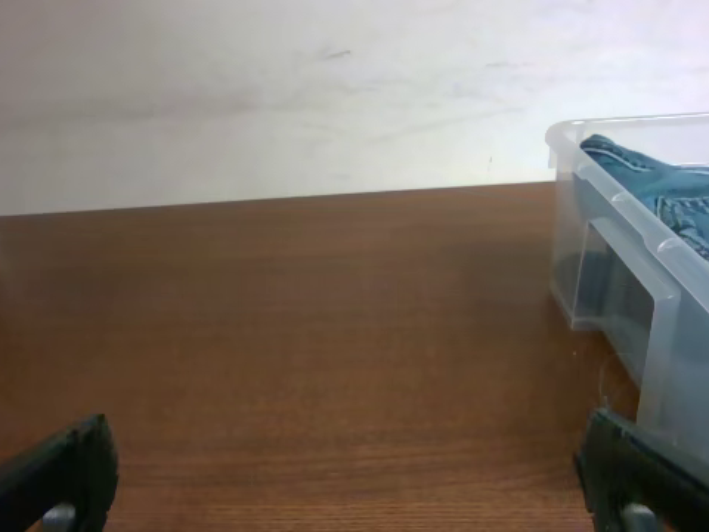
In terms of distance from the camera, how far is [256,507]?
0.265 m

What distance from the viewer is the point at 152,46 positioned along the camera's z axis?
544 mm

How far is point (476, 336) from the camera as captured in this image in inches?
14.68

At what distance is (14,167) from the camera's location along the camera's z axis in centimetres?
62.4

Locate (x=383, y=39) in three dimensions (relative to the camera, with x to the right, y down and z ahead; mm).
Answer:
(32, -254, 536)

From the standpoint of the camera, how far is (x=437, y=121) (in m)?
0.583

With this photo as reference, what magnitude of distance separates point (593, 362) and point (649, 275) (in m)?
0.119

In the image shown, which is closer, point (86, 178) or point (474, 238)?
point (474, 238)

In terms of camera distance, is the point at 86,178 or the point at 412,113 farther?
the point at 86,178

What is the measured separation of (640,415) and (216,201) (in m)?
0.535

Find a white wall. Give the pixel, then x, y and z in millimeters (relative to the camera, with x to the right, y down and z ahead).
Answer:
[247, 89], at (-127, -210, 568)

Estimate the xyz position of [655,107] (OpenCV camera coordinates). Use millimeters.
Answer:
(357, -189, 566)

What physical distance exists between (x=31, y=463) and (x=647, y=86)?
66.5 centimetres

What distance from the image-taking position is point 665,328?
9.26 inches

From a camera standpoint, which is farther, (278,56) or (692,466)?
(278,56)

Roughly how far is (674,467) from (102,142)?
26.54 inches

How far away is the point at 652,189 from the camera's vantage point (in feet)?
1.052

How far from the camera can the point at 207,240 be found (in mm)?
549
